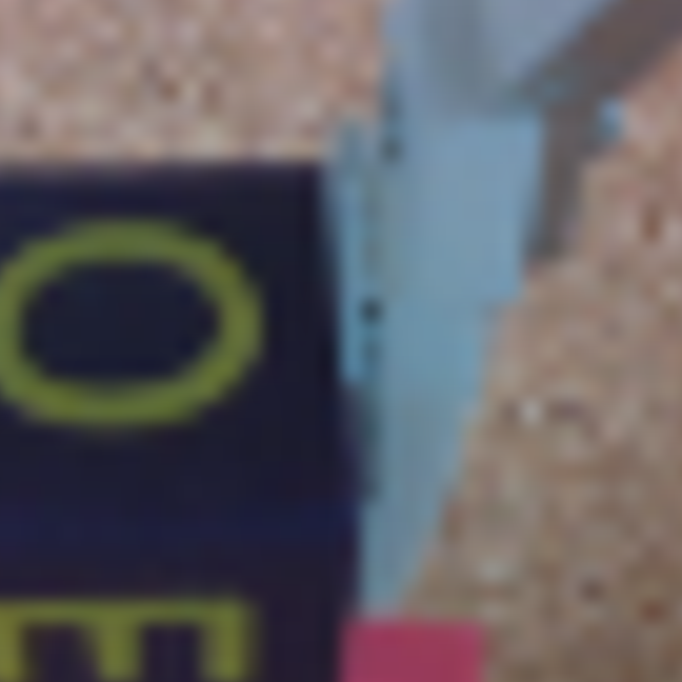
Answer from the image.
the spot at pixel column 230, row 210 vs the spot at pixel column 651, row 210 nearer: The spot at pixel column 230, row 210
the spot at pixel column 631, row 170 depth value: 0.306m
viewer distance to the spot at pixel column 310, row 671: 0.175m
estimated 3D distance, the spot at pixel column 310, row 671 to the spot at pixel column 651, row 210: 0.142m
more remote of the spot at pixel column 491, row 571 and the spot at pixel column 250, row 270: The spot at pixel column 491, row 571
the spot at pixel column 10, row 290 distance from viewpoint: 0.168m
